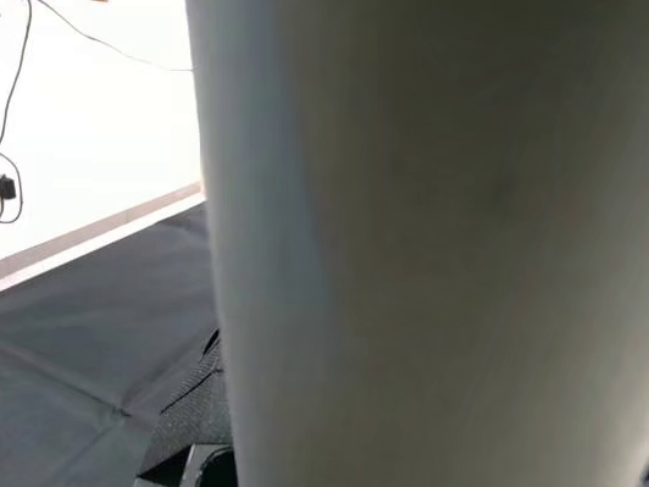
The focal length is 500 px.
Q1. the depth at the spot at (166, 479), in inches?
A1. 2.5 in

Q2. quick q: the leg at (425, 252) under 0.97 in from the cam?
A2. no

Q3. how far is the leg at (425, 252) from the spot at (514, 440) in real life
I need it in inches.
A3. 1.0 in

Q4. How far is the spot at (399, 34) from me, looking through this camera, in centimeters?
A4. 3.8 cm

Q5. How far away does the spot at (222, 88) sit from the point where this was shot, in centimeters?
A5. 4.6 cm

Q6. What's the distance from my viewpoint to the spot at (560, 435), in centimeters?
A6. 5.2 cm

